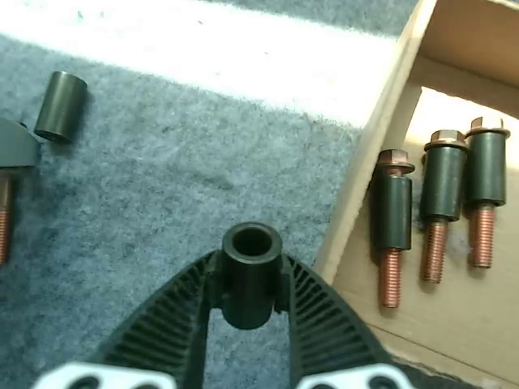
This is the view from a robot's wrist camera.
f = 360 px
camera range to the sleeve: 0.11 metres
the sleeve size along longest axis: 0.04 metres
